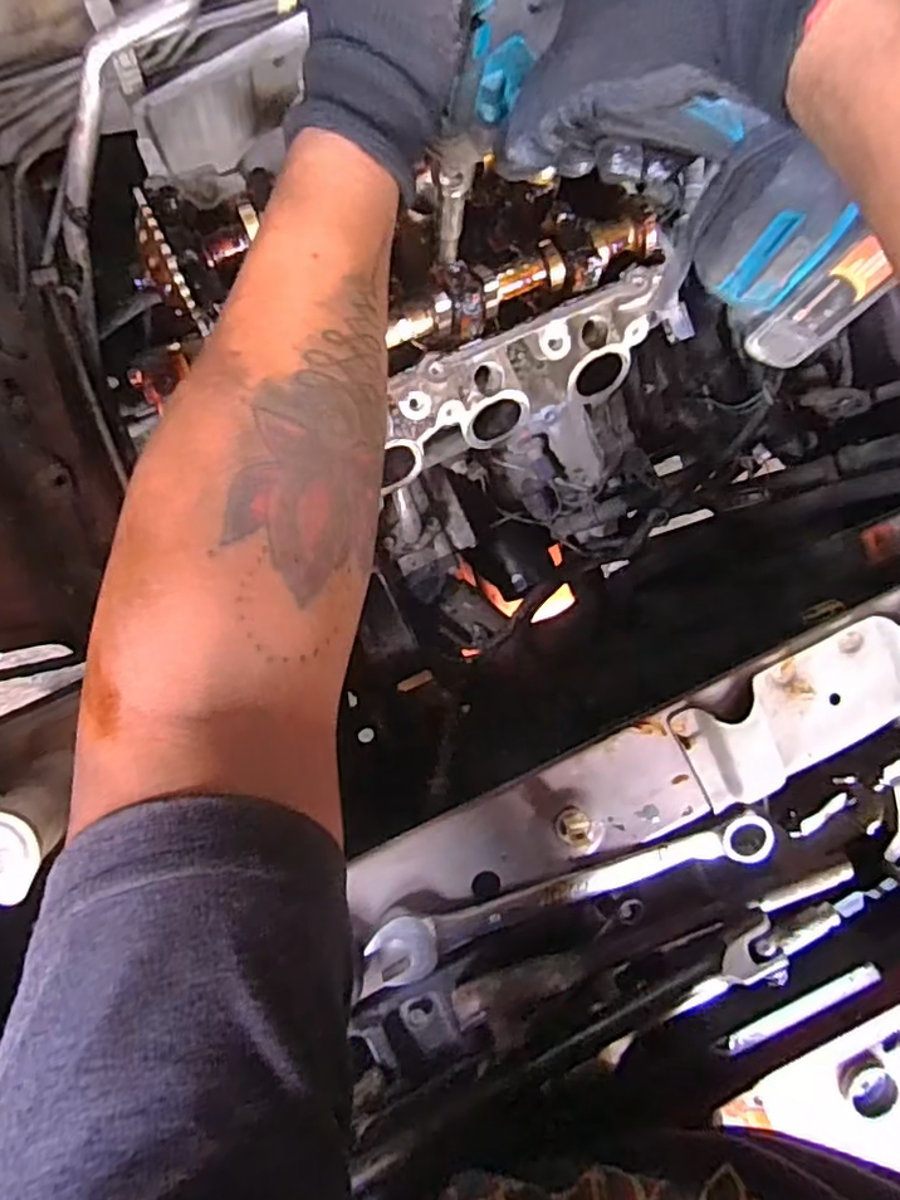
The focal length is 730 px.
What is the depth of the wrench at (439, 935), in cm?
39.3
